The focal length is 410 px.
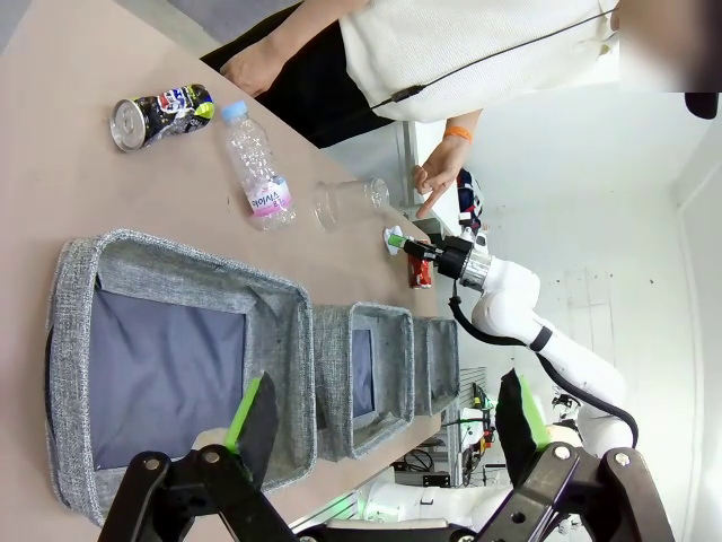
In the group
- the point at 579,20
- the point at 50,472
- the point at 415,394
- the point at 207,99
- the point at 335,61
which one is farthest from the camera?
the point at 415,394

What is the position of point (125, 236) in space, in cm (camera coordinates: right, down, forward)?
(-17.7, -3.0, 26.3)

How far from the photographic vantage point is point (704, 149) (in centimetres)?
201.5

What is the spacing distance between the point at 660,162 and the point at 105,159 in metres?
3.263

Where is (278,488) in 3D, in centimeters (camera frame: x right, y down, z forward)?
(-9.1, 21.5, 37.3)

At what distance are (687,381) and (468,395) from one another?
86.62 inches

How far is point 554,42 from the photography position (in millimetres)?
575

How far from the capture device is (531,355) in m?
3.342

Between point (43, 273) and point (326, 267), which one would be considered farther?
point (326, 267)

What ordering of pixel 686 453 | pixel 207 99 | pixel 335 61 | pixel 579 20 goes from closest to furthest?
1. pixel 207 99
2. pixel 579 20
3. pixel 335 61
4. pixel 686 453

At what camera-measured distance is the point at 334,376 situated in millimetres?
523

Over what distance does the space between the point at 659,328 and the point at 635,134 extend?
5.651 feet

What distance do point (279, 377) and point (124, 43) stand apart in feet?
1.405

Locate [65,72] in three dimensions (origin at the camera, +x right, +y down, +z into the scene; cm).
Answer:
(-27.9, -18.9, 26.9)

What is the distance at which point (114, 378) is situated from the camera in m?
0.305

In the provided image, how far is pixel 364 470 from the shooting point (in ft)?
2.324

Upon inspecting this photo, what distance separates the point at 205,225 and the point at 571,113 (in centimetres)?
230.0

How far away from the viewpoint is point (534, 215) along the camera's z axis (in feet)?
11.529

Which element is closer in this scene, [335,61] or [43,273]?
[43,273]

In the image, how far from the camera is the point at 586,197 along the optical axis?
316.8cm

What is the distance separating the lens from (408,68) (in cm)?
66.3

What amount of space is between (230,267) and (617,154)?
2.894m

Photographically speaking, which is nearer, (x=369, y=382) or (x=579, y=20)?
(x=579, y=20)
